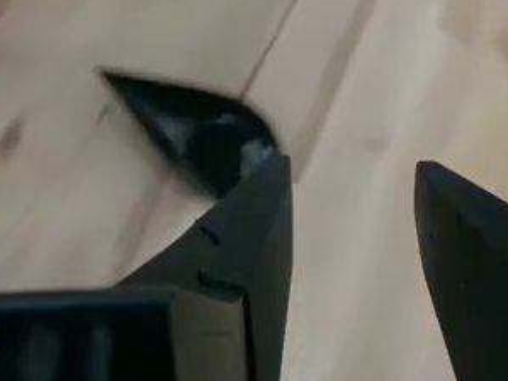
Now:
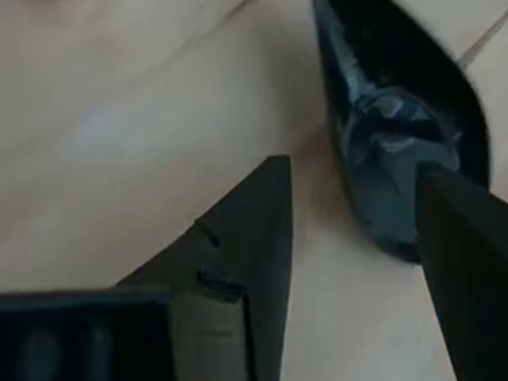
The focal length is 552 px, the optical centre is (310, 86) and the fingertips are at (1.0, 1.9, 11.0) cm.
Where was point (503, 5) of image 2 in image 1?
[262, 47]
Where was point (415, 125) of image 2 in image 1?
[228, 130]
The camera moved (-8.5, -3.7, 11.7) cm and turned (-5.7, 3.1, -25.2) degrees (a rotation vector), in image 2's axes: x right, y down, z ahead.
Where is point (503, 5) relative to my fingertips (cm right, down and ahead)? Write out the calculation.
Match in image 1: (262, 47)
Lens distortion: small
Without the rotation = (262, 47) rotated by (5.7, -3.1, 25.2) degrees = (265, -31)
Parallax in x = 265 − 503 = -238 px
Pixels from centre = 265 − 310 = -45 px
Depth = (focal length × move right − pixels from centre × move ahead) / parallax = (552 × (-8.5) − (-45) × 11.7) / (-238) = (-4692 − (-526.5)) / (-238) = -4165.5 / (-238) = 17.5 cm
Right of the camera = (x − centre x) × depth / focal length = (503 − 310) × 17.5 / 552 = 6.1 cm
Down from the camera = (y − centre y) × depth / focal length = (5 − 86) × 17.5 / 552 = -2.6 cm
From the fingertips = (right, down, depth) − fingertips = (6.1, -2.6, 17.5) − (1.0, 1.9, 11.0) = (5.1, -4.5, 6.5) cm
Between the fingers? no
